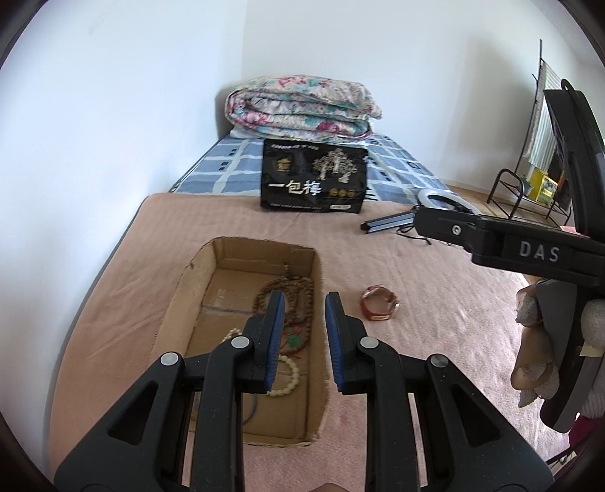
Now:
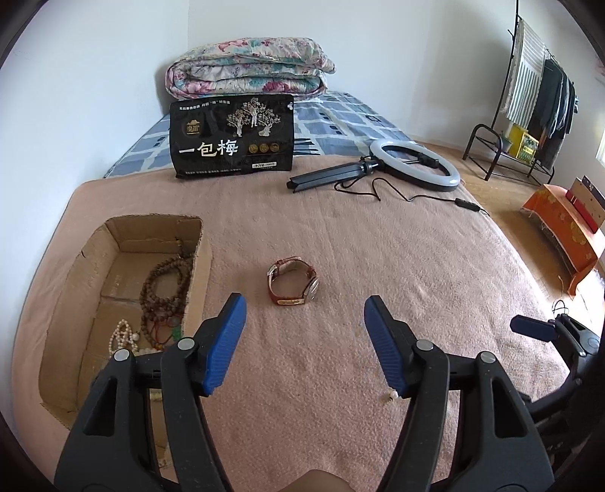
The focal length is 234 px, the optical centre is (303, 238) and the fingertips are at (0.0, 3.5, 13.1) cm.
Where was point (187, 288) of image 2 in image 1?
[303, 304]
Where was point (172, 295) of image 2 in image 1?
[288, 310]
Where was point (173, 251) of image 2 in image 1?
[277, 273]
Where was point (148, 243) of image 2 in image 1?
[252, 264]
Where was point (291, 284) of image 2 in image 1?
[376, 305]
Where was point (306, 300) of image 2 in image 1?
[390, 317]
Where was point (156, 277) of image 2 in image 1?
[266, 294]
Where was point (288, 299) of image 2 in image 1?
[380, 315]
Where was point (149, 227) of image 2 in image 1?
[260, 250]
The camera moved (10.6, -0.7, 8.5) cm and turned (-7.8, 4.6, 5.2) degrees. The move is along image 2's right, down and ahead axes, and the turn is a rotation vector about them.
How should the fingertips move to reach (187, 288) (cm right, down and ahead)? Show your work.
Same point in image 1: (303, 304)
Lens distortion: too large to triangulate
Depth by eye ≈ 24.0 cm
Right of the camera ≈ -13.3 cm
Down from the camera ≈ 5.8 cm
Offset = (right, down, depth) - fingertips = (-13.3, 5.8, 24.0) - (0.0, 3.5, 13.1) = (-13.3, 2.3, 10.9) cm
Would the fingertips close on that exact spot? no
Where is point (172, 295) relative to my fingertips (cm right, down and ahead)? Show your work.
Same point in image 1: (288, 310)
Lens distortion: too large to triangulate
Depth by eye ≈ 23.5 cm
Right of the camera ≈ -15.2 cm
Down from the camera ≈ 6.7 cm
Offset = (right, down, depth) - fingertips = (-15.2, 6.7, 23.5) - (0.0, 3.5, 13.1) = (-15.2, 3.2, 10.4) cm
Would the fingertips close on that exact spot? no
